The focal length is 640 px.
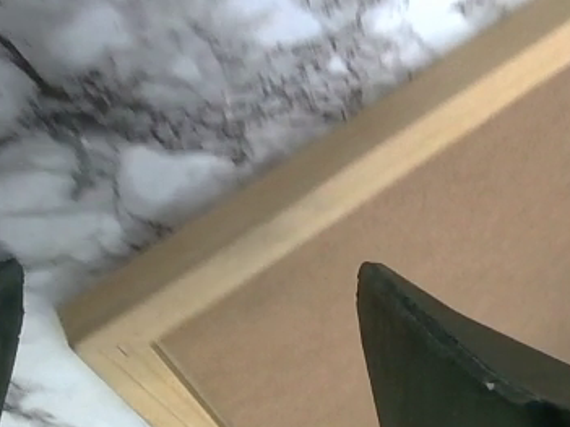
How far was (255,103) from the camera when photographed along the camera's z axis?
0.15 m

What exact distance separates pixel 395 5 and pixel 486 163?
73mm

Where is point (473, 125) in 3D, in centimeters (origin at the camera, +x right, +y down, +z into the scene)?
(5.2, -2.5, 18.4)

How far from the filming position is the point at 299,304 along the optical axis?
206mm

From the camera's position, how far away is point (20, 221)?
0.14m

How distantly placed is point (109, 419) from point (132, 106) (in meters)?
0.11

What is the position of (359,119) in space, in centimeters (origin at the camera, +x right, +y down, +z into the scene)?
(2.0, -2.5, 17.4)

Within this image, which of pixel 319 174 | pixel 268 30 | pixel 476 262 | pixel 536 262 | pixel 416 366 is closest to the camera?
pixel 416 366

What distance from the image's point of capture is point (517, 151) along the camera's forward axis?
219 mm

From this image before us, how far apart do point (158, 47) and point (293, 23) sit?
3.3 cm

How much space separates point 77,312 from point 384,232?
0.10 metres

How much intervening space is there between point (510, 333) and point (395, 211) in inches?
5.25

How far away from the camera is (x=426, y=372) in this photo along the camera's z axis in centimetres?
10.5

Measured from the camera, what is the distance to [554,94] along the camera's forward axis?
0.685ft

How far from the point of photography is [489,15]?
181mm

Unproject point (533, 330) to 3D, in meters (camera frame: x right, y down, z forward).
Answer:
(0.117, 0.055, 0.317)

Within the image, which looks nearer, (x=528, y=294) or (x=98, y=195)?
(x=98, y=195)

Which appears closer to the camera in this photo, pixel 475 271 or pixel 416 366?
pixel 416 366

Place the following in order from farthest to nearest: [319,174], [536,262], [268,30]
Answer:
1. [536,262]
2. [319,174]
3. [268,30]

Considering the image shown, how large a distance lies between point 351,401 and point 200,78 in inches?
6.57

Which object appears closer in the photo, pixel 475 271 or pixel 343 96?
pixel 343 96

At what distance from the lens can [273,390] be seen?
0.23m

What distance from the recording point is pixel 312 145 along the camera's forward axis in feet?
0.56
